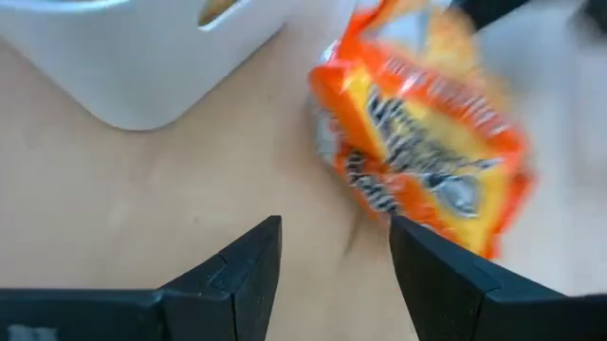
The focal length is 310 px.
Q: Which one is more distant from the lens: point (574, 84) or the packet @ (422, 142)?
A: point (574, 84)
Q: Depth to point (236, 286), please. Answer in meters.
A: 0.060 meters
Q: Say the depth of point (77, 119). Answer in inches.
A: 5.3 inches
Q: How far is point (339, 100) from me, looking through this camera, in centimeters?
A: 13.6 centimeters
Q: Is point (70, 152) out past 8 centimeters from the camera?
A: yes
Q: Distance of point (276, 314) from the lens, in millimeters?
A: 135 millimeters
